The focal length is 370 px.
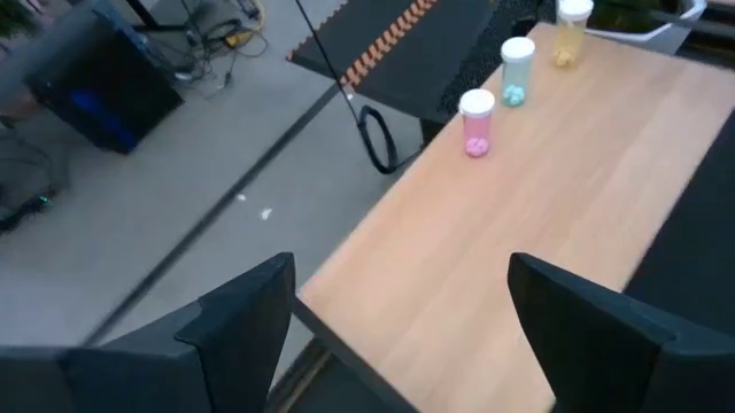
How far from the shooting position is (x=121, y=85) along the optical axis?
1.927 m

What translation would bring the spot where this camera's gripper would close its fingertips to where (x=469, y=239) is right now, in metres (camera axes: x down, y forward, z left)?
(0.005, 0.194, -0.070)

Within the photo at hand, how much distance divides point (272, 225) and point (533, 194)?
1.414m

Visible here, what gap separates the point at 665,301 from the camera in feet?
1.237

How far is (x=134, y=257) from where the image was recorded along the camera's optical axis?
66.83 inches

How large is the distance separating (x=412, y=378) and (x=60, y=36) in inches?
93.25

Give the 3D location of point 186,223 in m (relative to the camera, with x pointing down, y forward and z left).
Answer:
(0.061, 1.729, 0.859)

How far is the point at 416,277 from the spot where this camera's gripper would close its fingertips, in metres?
0.192

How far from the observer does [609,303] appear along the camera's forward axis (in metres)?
0.072

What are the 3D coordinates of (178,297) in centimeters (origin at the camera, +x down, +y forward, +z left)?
(36.4, 153.1, 79.5)

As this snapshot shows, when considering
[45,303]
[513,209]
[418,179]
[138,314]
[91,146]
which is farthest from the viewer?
[91,146]

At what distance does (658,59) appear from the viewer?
0.348 meters

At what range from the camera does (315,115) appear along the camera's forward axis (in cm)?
189.4

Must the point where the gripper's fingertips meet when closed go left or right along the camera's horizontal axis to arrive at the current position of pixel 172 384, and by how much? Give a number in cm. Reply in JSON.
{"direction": "left", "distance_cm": 3.9}

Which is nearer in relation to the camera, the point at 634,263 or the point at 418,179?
the point at 634,263

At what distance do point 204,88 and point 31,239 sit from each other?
121.3 cm

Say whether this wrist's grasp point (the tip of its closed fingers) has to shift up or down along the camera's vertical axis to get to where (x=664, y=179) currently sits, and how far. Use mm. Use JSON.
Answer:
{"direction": "up", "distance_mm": 43}

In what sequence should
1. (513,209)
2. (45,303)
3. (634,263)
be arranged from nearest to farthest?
(634,263), (513,209), (45,303)

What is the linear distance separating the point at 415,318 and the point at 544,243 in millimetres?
116

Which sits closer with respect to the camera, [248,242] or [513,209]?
[513,209]

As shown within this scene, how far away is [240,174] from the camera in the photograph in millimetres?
1803

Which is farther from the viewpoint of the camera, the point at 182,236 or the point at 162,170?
the point at 162,170

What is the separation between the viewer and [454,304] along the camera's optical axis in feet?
0.917

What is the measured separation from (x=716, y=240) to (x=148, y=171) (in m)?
2.233

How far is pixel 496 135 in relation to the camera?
34.8 cm

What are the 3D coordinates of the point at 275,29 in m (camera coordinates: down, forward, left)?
(-1.164, 2.376, 0.613)

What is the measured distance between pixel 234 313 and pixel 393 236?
0.827ft
